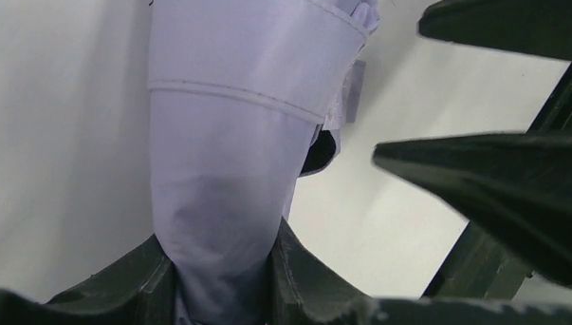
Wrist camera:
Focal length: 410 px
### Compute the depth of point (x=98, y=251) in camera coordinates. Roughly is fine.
The depth is 139 mm.

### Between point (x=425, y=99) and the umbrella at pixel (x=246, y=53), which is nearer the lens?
Going with the umbrella at pixel (x=246, y=53).

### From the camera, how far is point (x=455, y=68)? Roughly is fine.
Close to 254 mm.

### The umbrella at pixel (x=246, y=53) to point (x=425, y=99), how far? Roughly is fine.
Looks like 169 mm.

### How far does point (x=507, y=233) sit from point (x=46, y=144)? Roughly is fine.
Straight line: 158 mm.

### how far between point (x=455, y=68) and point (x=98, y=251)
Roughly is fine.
Just about 219 mm.

